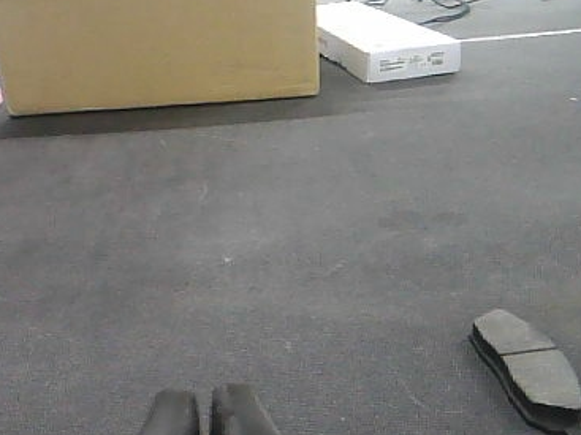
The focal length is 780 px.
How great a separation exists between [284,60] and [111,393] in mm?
747

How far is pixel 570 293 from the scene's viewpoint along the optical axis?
1.765ft

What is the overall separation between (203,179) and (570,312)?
1.339 ft

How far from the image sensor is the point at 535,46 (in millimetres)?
1353

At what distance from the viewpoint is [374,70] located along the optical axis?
117.9 centimetres

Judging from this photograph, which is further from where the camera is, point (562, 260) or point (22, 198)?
point (22, 198)

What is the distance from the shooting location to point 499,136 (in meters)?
0.881

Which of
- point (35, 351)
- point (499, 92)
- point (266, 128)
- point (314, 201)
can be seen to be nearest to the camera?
point (35, 351)

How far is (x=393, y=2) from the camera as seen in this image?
2.029 meters

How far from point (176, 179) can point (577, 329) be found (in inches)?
17.59

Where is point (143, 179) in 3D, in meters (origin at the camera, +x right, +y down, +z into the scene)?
(-0.156, -0.040, 0.823)

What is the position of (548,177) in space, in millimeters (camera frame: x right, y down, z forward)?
(232, -35, 747)

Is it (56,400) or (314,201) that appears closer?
(56,400)

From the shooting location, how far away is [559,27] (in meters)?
1.533

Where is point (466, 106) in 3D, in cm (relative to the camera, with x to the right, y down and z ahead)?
(21.8, -13.8, 102.1)

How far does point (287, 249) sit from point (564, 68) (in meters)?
0.726

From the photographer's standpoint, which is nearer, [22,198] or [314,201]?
[314,201]

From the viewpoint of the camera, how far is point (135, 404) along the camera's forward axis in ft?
1.423

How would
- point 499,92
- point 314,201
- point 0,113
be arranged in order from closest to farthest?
point 314,201, point 499,92, point 0,113

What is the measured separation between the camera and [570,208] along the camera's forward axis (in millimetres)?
676

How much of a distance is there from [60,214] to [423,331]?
39.1 cm

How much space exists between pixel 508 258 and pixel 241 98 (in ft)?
2.028

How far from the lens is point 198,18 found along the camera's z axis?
1.083 meters
